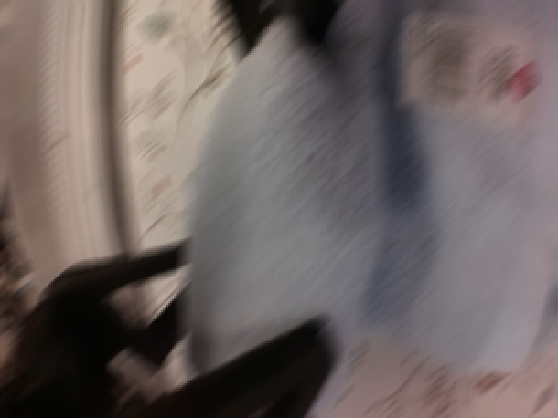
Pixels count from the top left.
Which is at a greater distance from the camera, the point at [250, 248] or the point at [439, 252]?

the point at [439, 252]

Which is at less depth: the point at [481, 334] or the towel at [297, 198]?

the towel at [297, 198]

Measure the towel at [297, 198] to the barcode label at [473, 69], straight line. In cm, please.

approx. 7.7 cm

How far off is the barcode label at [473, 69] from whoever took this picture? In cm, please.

approx. 8.0 cm

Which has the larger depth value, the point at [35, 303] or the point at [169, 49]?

the point at [35, 303]

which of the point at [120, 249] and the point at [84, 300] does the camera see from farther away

the point at [120, 249]

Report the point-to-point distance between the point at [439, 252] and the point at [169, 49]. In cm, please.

approx. 17.3 cm

